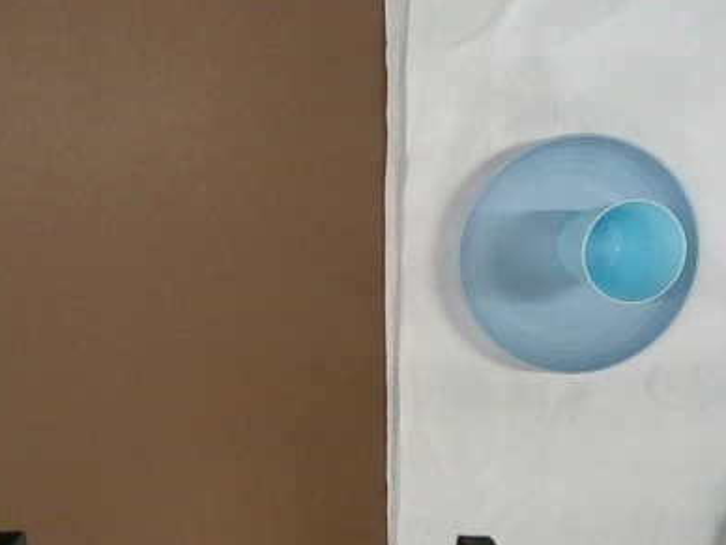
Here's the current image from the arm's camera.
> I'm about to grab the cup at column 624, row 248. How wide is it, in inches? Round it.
Maybe 4 in.
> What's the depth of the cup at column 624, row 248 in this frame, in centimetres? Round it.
Roughly 58 cm from the viewpoint.
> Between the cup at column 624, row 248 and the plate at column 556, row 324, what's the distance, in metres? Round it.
About 0.09 m.
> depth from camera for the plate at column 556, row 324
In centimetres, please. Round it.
Roughly 62 cm.
